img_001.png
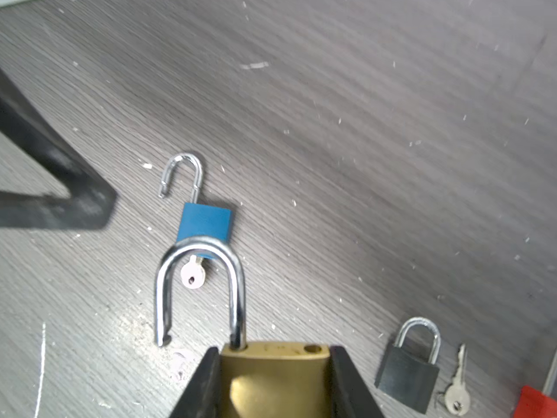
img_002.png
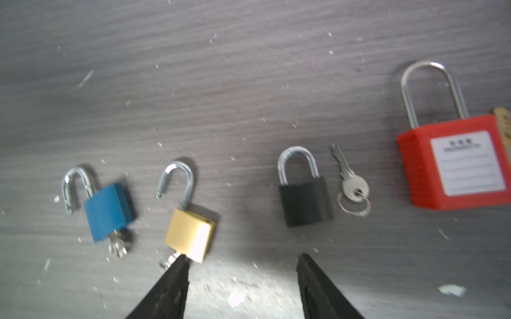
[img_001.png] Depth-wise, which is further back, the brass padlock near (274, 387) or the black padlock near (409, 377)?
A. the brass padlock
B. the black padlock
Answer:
B
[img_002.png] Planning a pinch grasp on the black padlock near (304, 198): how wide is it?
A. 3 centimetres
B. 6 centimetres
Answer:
A
